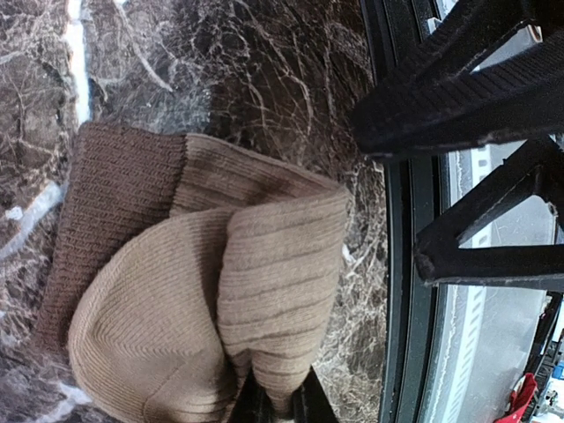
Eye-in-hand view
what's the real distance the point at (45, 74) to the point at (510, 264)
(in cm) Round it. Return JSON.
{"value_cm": 14}

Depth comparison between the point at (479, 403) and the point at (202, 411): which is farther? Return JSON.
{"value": "point at (479, 403)"}

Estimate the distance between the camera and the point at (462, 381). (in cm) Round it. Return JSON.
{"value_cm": 20}

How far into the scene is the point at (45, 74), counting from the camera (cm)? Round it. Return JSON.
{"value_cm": 6}

